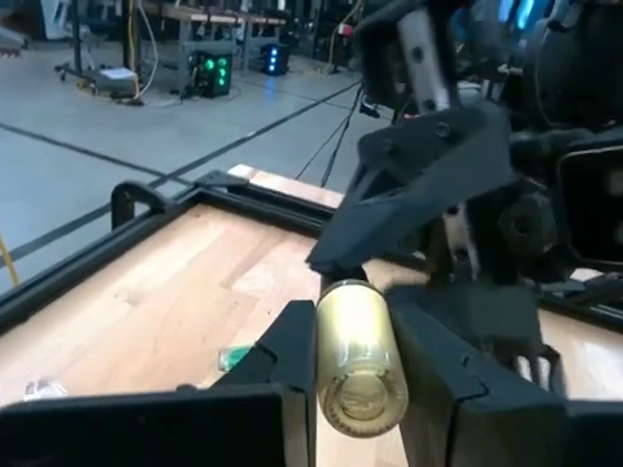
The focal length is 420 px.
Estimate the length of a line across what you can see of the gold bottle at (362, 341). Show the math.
Actual span ≈ 3.6 cm
Edges: (362, 280), (362, 436)
Apparent span = 436 - 280 = 156 px
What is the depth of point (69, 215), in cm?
207.1
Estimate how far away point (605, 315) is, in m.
0.492
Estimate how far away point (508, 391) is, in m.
0.061
